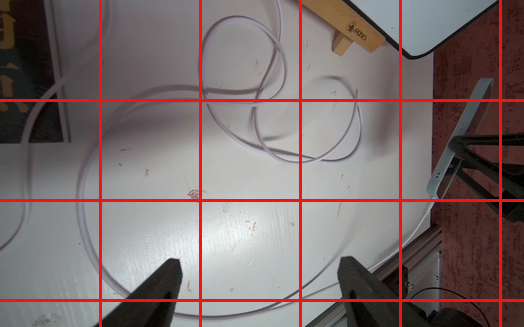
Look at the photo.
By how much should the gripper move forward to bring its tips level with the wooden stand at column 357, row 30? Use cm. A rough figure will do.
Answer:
19 centimeters
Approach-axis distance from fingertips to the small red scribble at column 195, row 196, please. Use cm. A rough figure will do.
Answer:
9 centimeters
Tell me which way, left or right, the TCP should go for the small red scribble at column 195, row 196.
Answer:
left
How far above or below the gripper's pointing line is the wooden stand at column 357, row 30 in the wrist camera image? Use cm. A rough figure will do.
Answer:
12 centimeters up
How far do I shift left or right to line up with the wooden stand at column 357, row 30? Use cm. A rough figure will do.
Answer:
11 centimeters right
